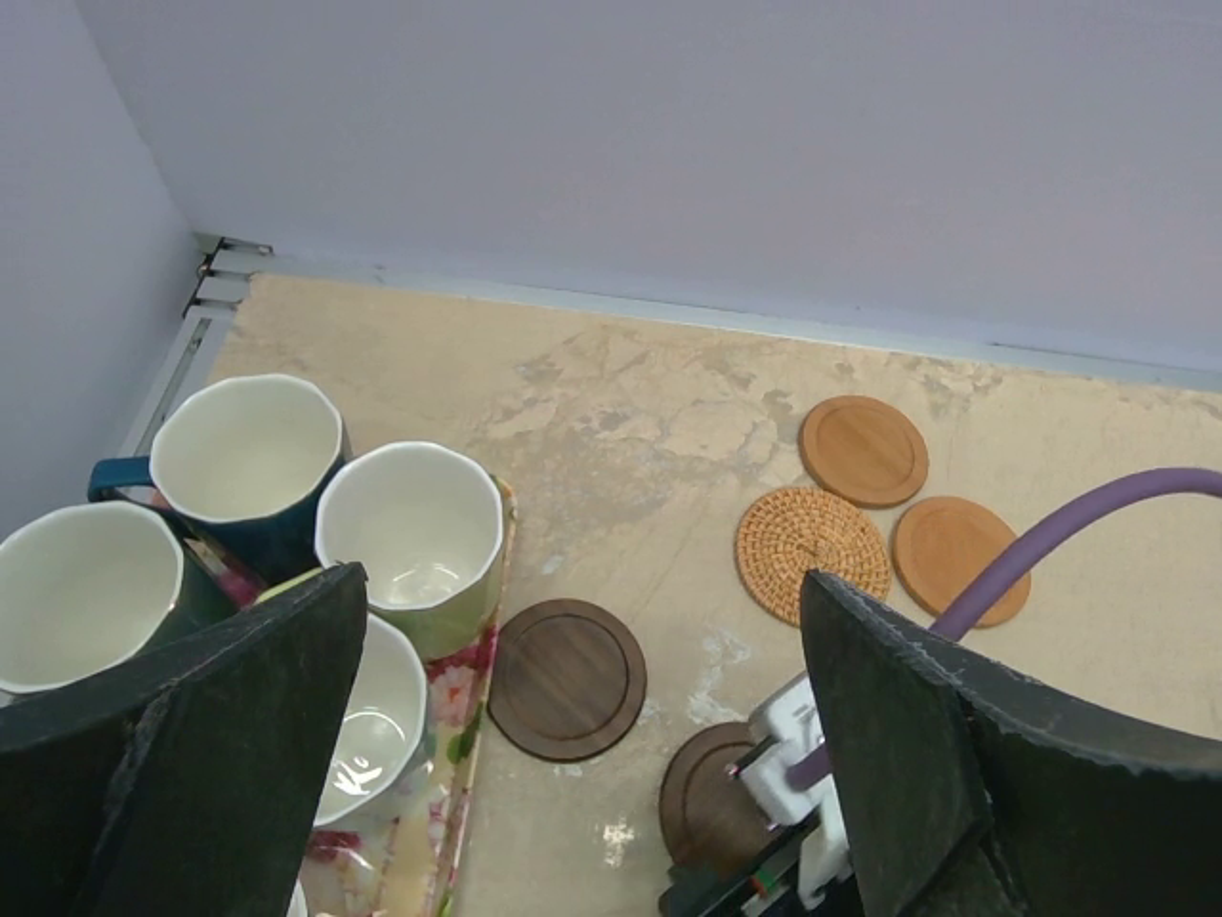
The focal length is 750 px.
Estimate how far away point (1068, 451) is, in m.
0.538
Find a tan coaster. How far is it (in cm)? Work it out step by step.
Location: (860, 447)
Opposite edges: (806, 418), (923, 482)
Apparent size = √((923 - 806)² + (482 - 418)²) = 133 px
Real size ≈ 9.0 cm
Depth = focal length · real size / apparent size = 750 · 9.0 / 133 = 50.8 cm
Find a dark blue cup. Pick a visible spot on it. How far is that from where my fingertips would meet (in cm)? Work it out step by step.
Where the fingertips would meet: pixel (581, 587), depth ≈ 14.8 cm
Dark blue cup: pixel (243, 459), depth ≈ 37.1 cm
Ahead = object depth - fingertip depth = 37.1 - 14.8 = 22.3 cm
Right of the fingertips ≈ -18.2 cm
Down from the fingertips ≈ -2.7 cm
Distance = √(ahead² + right² + down²) = √(22.3² + (-18.2)² + (-2.7)²) = 28.9 cm
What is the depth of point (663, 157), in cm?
48.6
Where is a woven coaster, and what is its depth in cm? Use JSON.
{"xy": [795, 530], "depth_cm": 47.5}
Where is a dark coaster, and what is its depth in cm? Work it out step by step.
Location: (566, 698)
Opposite edges: (556, 759), (582, 602)
Apparent size = √((582 - 556)² + (759 - 602)²) = 159 px
Real size ≈ 8.6 cm
Depth = focal length · real size / apparent size = 750 · 8.6 / 159 = 40.6 cm
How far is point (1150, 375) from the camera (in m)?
0.591
